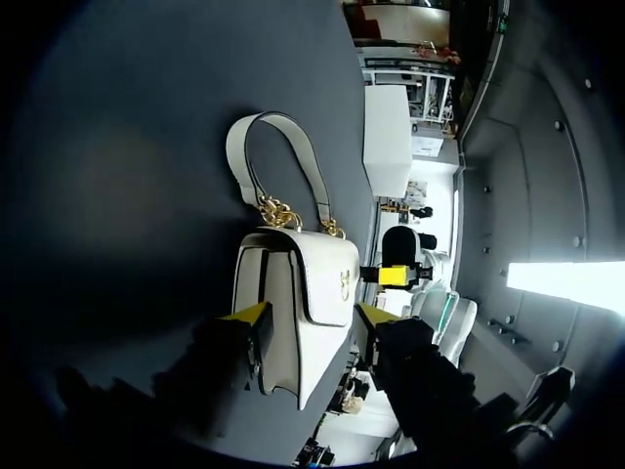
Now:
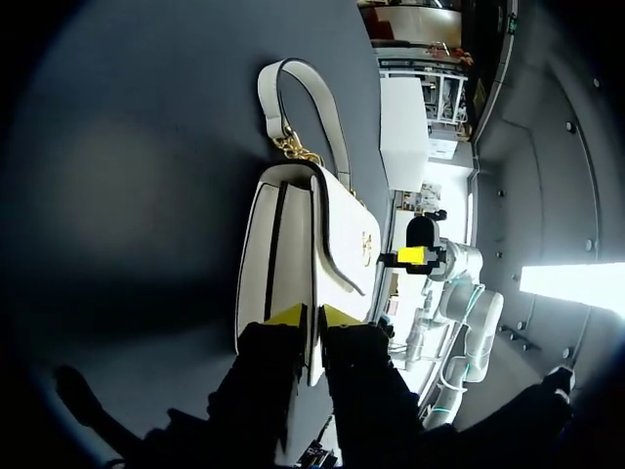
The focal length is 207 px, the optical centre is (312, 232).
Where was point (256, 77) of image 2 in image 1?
[224, 138]
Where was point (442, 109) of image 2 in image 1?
[428, 108]
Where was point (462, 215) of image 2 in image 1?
[448, 211]
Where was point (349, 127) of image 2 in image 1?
[329, 151]
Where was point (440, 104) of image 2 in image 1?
[426, 102]
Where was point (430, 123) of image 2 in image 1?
[415, 122]
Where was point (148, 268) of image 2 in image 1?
[156, 340]
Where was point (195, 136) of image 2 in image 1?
[173, 222]
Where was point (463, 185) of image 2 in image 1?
[449, 181]
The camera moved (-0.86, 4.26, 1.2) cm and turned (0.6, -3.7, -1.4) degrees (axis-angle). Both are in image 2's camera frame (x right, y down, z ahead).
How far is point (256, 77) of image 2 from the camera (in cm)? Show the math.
Same point in image 1: (224, 138)
Lens distortion: too large to triangulate
Estimated depth ≈ 10.9 cm
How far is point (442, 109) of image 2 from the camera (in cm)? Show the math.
Same point in image 1: (428, 108)
Lens distortion: too large to triangulate
Estimated depth ≈ 294.2 cm
